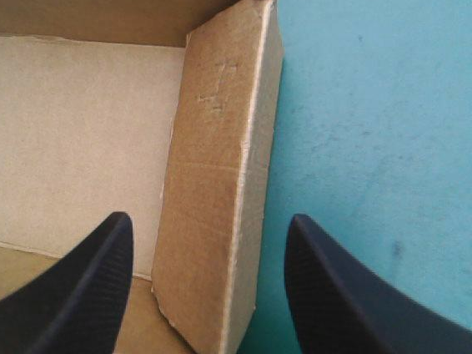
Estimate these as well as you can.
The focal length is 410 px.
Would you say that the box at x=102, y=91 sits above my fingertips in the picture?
Yes.
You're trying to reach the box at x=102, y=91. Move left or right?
Left!
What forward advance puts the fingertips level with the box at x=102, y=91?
Around 223mm forward.
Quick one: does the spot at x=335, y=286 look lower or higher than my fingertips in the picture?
In the picture, the spot at x=335, y=286 appears lower than the fingertips.
